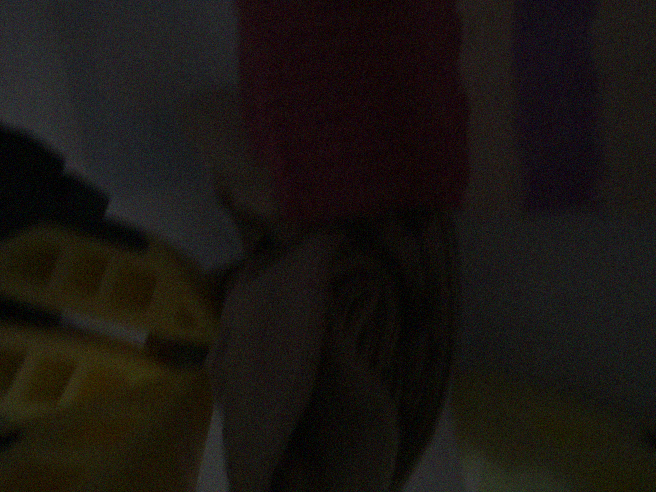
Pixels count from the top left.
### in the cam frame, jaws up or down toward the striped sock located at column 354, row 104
Up

